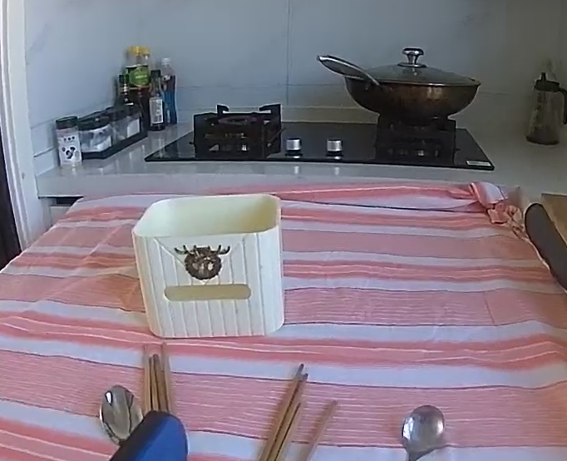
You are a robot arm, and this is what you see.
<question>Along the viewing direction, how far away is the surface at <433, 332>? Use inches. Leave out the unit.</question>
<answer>21.3</answer>
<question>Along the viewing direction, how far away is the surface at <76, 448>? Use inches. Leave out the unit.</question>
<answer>16.0</answer>
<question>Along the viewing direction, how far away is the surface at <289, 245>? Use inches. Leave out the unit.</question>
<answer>30.9</answer>
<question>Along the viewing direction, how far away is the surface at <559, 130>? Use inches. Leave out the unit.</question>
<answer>47.3</answer>
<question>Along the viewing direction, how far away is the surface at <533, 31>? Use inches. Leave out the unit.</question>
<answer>49.3</answer>
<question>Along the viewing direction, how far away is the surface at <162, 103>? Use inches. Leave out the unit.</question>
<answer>56.9</answer>
